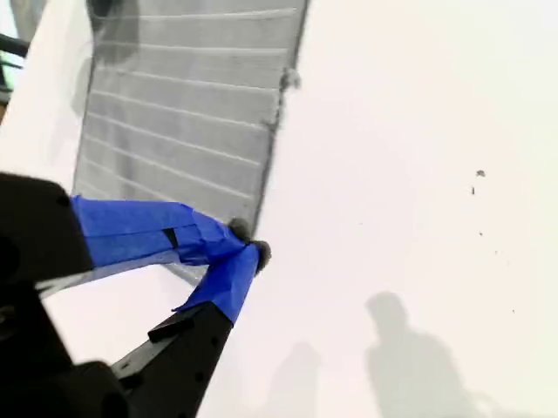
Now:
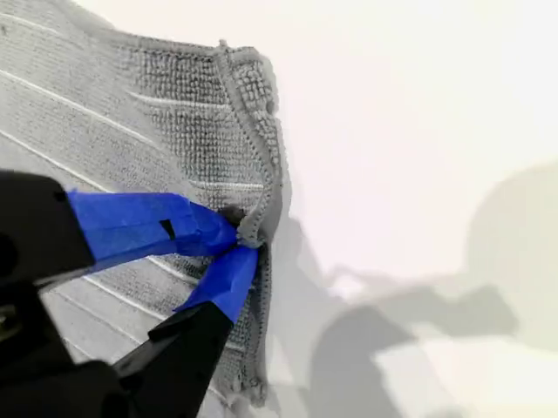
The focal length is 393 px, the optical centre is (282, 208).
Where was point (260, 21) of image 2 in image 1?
out of view
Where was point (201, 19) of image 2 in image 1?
out of view
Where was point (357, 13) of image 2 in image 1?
out of view
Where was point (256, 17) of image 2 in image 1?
out of view
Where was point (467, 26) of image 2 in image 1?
out of view
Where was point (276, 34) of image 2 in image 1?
out of view
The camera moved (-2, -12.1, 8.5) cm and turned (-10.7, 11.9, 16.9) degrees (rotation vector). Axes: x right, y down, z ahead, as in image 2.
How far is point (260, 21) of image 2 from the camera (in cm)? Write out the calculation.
Same point in image 1: out of view, so can't triangulate
Estimated depth ≈ 12.8 cm
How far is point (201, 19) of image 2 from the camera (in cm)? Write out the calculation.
Same point in image 1: out of view, so can't triangulate
Estimated depth ≈ 13.7 cm
